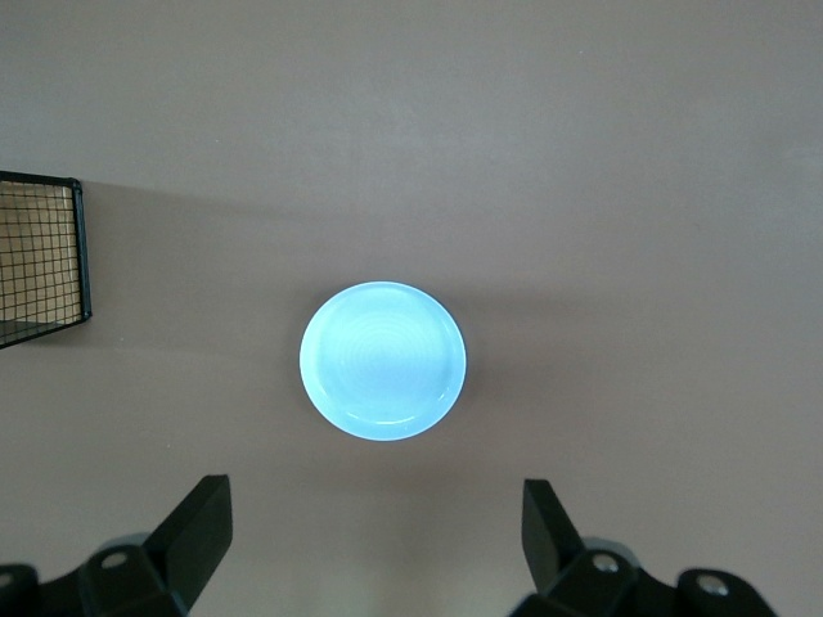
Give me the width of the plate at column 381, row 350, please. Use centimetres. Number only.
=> 18.8
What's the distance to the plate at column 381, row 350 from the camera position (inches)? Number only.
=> 22.5
